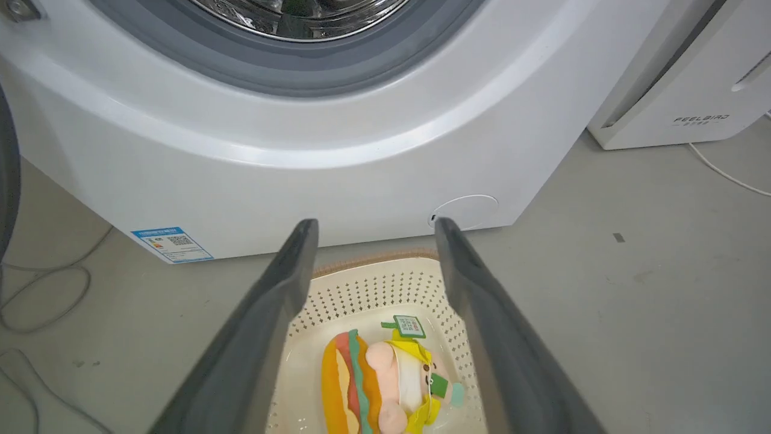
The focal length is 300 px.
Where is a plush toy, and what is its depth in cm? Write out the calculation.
Location: (387, 386)
Edge pixels: (321, 381), (449, 381)
Size in the image = 449 − 321 = 128 px
True size ≈ 15.9 cm
Depth = focal length × true size ÷ size in the image = 300 × 15.9 ÷ 128 = 37.3 cm
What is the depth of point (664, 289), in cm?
49.5
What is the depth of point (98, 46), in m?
0.227
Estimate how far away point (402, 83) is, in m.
0.293
